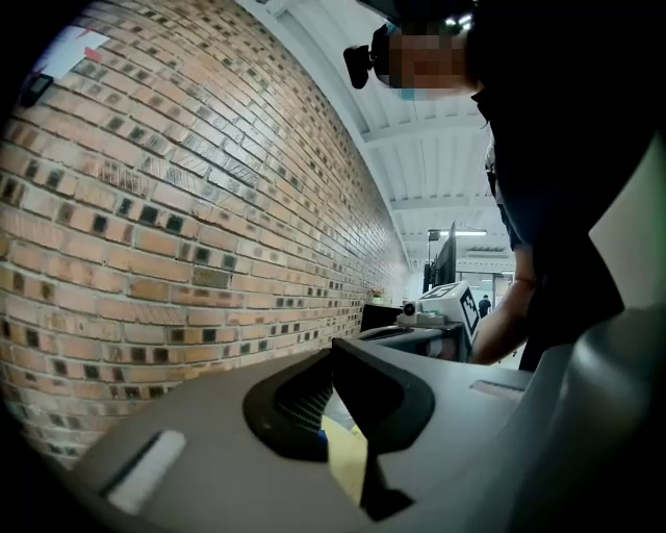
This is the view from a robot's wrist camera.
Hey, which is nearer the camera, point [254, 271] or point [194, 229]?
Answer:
Point [194, 229]
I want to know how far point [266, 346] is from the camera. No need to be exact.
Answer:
59cm
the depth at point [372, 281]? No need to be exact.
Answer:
180cm
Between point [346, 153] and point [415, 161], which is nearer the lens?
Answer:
Point [346, 153]
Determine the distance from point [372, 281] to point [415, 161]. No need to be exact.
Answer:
191cm
